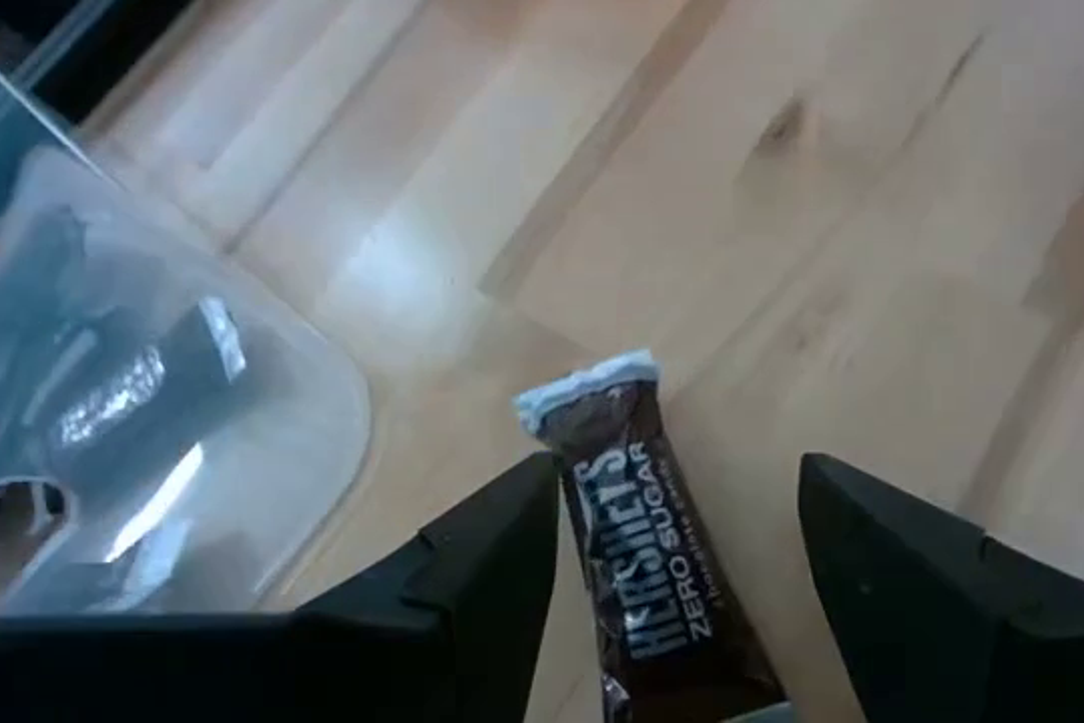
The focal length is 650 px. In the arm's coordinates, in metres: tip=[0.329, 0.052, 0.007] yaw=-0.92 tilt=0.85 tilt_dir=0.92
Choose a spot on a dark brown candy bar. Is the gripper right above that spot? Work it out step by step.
Dark brown candy bar: pixel (681, 653)
Going straight down, the gripper lands at: (684, 485)
Gap right in the image ≈ -0.003 m
Gap up in the image ≈ -0.027 m
Image right, in the arm's axes = (cos(yaw), sin(yaw)) = (cos(-0.92), sin(-0.92)) = (0.606, -0.796)
Image up, in the arm's axes = (-sin(yaw), cos(yaw)) = (0.796, 0.606)
Move = gap right · image right + gap up · image up = -0.003 · (0.606, -0.796) + (-0.027) · (0.796, 0.606) = (-0.023, -0.014) m
Goal = tip + move = (0.329, 0.052) + (-0.023, -0.014) = (0.306, 0.038) m
Length of the move = √((-0.023)² + (-0.014)²) = 0.027 m
Lined up (within 0.02 m)? 0.027 ≥ 0.02, so no
